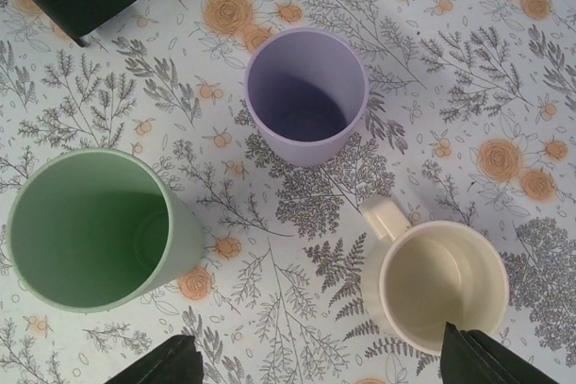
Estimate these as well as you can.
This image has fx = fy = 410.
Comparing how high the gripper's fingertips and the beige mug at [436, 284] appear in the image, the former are lower.
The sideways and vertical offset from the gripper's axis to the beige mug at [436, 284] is 88 millimeters right and 131 millimeters down.
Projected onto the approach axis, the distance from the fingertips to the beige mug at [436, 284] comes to 214 millimeters.
